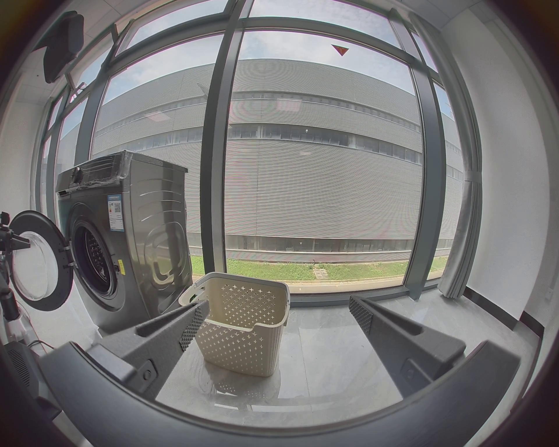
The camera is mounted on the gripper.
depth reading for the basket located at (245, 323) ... 0.672m
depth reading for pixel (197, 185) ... 0.795m
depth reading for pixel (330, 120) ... 0.773m
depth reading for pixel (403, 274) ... 1.013m
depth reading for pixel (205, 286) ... 0.607m
